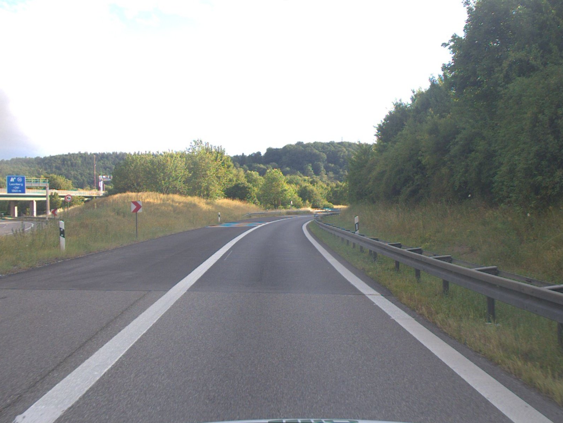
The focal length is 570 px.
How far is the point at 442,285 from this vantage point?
10931 mm

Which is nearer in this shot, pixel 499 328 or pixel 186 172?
pixel 499 328

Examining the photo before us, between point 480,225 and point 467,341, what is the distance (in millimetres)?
12121

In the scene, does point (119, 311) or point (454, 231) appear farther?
point (454, 231)

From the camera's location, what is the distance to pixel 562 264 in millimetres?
12236

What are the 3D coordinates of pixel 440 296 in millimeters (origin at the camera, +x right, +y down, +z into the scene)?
(2770, 1417, 9888)

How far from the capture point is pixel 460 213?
21.8 metres

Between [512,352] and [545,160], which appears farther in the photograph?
[545,160]

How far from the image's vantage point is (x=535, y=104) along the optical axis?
16.6 m

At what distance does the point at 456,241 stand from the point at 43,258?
1282 cm

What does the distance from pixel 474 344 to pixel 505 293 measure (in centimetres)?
97

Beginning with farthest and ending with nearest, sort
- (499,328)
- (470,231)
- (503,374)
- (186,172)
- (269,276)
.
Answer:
(186,172)
(470,231)
(269,276)
(499,328)
(503,374)

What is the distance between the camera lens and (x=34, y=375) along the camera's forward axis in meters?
5.25

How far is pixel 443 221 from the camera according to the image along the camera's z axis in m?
22.4

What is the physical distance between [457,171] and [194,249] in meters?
10.2

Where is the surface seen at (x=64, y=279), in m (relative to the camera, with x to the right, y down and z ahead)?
(-4.61, 1.37, 12.09)

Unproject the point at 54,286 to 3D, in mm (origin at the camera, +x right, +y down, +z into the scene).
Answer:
(-4324, 1363, 10822)

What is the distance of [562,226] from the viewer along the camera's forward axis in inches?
563

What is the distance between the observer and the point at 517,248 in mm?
14066

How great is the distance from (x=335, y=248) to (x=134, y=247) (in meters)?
7.71

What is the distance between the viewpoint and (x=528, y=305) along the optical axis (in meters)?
6.45

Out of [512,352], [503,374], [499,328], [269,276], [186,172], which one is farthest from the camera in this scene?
[186,172]

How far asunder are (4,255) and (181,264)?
15.5ft
